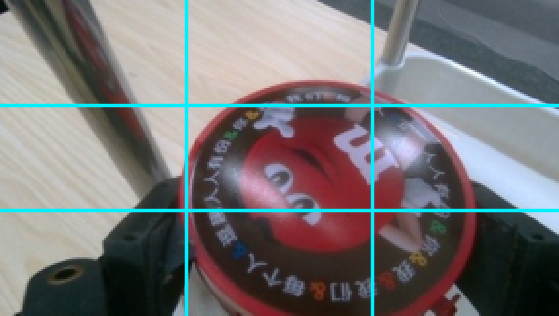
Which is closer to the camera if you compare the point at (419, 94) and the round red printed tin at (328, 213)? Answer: The round red printed tin at (328, 213)
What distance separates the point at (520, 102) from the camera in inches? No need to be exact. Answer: ~8 in
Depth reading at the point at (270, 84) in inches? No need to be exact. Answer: ~12 in
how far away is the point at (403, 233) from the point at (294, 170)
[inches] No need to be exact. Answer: ~1 in
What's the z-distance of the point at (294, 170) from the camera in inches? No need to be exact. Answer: ~3 in
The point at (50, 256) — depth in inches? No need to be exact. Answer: ~9 in
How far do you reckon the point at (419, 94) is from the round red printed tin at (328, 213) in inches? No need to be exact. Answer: ~8 in
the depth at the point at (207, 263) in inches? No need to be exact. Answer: ~3 in
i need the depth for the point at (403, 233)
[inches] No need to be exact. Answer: ~3 in
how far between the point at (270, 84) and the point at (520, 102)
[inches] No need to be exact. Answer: ~7 in
